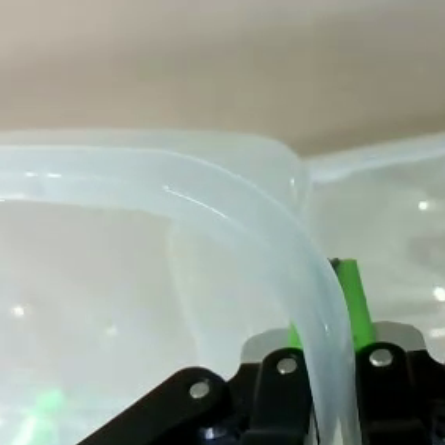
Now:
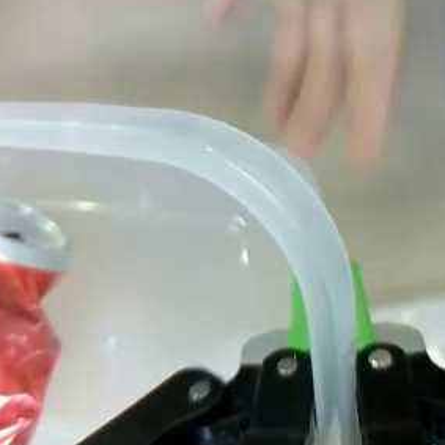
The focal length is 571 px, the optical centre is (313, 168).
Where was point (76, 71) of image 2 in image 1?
out of view
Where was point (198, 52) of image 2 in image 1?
out of view
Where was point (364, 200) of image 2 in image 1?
[390, 16]
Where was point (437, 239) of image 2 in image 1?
out of view
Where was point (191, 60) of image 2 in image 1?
out of view
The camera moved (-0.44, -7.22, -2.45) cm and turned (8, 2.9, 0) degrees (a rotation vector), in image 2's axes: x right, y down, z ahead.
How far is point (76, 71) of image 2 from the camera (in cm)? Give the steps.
Same point in image 1: out of view, so can't triangulate
Depth by eye: about 40.5 cm
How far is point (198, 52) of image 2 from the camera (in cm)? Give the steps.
Same point in image 1: out of view, so can't triangulate
Depth by eye: about 39.7 cm
